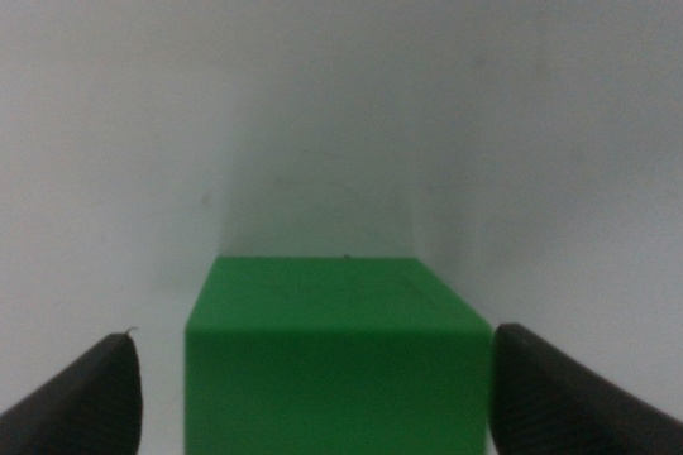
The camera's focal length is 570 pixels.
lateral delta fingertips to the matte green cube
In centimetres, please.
0.2 centimeters right.

